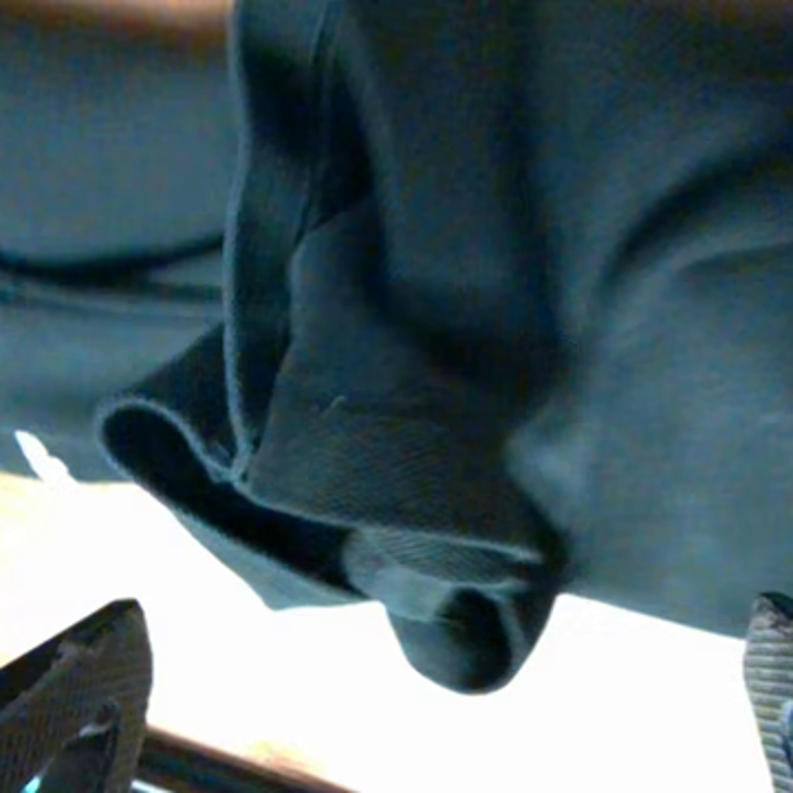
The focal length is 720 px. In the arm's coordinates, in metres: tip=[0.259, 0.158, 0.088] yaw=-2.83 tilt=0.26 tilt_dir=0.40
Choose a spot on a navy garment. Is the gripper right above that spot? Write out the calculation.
Navy garment: at (613, 230)
Going straight down, the gripper lands at: (535, 397)
Offset right in the image ≈ 0.013 m
Offset up in the image ≈ 0.038 m
Image right, in the arm's axes = (cos(yaw), sin(yaw)) = (cos(-2.83), sin(-2.83)) = (-0.952, -0.307)
Image up, in the arm's axes = (-sin(yaw), cos(yaw)) = (0.307, -0.952)
Move = offset right × image right + offset up × image up = 0.013 × (-0.952, -0.307) + 0.038 × (0.307, -0.952) = (-0.001, -0.040) m
Goal = tip + move = (0.259, 0.158) + (-0.001, -0.040) = (0.258, 0.118) m
Distance to move = √((-0.001)² + (-0.040)²) = 0.040 m
Lined up (within 0.02 m)? 0.040 ≥ 0.02, so no
